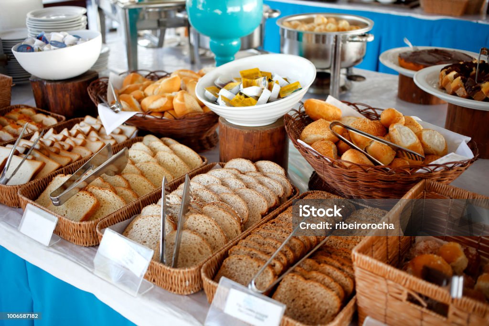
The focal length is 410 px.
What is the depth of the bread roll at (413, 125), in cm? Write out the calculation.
Opposite edges: (404, 116), (422, 129)
Actual span ≈ 6.2 cm
Span in the image = sqrt((422 - 404)^2 + (129 - 116)^2) = 22 px
Distance = focal length * actual span / span in the image = 410 * 6.2 / 22 = 115.5 cm
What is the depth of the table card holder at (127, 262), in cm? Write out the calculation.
Opposite edges: (94, 256), (152, 285)
Actual span ≈ 13.3 cm
Span in the image = sqrt((152 - 94)^2 + (285 - 256)^2) = 65 px
Distance = focal length * actual span / span in the image = 410 * 13.3 / 65 = 83.9 cm
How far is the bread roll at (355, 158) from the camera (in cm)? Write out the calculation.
Opposite edges: (343, 153), (373, 165)
Actual span ≈ 8.0 cm
Span in the image = sqrt((373 - 343)^2 + (165 - 153)^2) = 32 px
Distance = focal length * actual span / span in the image = 410 * 8.0 / 32 = 102.5 cm
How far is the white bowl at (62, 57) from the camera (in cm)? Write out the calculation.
Opposite edges: (18, 62), (102, 43)
Actual span ≈ 33.3 cm
Span in the image = sqrt((102 - 18)^2 + (62 - 43)^2) = 86 px
Distance = focal length * actual span / span in the image = 410 * 33.3 / 86 = 158.8 cm
